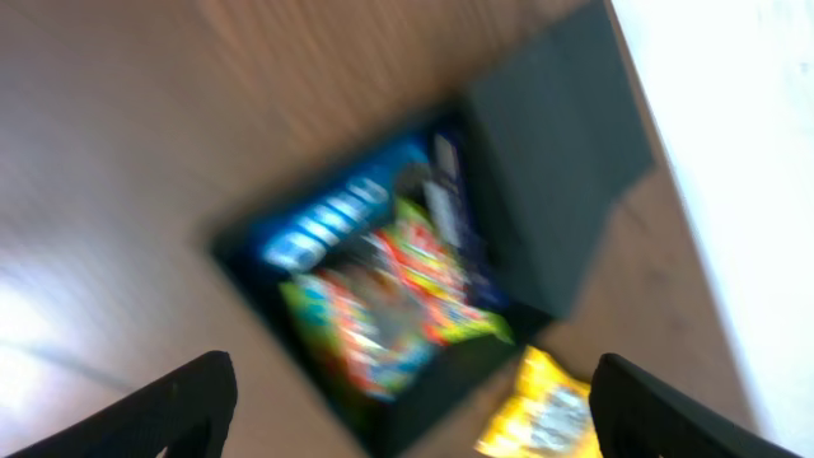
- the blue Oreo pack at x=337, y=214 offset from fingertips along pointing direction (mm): 180
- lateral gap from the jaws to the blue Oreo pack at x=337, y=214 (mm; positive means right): -48
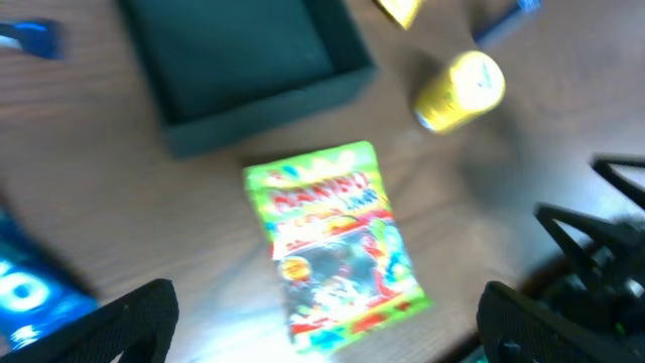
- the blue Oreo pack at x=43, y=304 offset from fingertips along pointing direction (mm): 98
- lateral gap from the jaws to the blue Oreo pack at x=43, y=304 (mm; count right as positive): -201
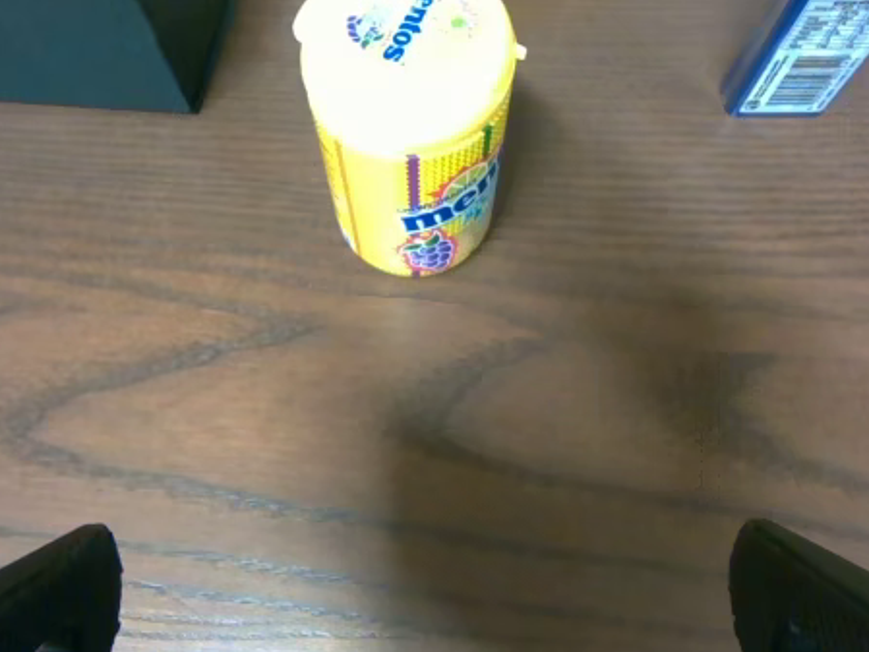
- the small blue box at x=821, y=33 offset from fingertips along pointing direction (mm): 168
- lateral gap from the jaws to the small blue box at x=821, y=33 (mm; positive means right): +139
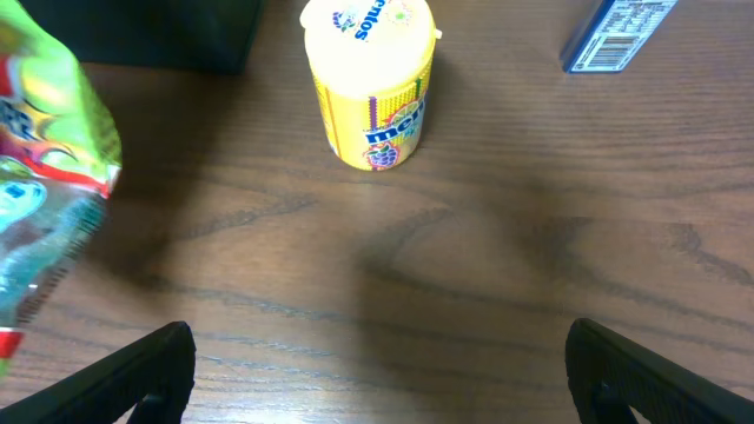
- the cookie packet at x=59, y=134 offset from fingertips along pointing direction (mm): 72
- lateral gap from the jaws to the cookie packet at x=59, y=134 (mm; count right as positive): -121
